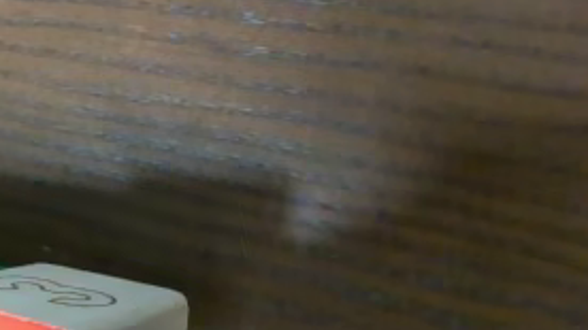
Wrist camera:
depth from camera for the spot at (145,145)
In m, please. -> Around 0.123 metres.
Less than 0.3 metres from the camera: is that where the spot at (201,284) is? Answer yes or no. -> yes
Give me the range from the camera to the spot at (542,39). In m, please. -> Its depth is about 0.113 metres.
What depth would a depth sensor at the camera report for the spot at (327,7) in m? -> About 0.118 metres from the camera.
